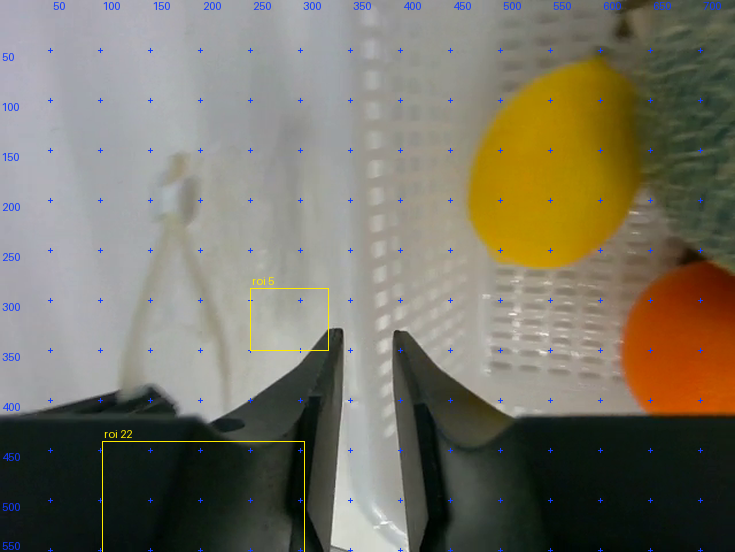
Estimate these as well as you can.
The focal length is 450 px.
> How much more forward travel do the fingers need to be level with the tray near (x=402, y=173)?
13.1 cm along the approach axis.
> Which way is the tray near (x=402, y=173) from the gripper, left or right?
Right, as far as I can tell.
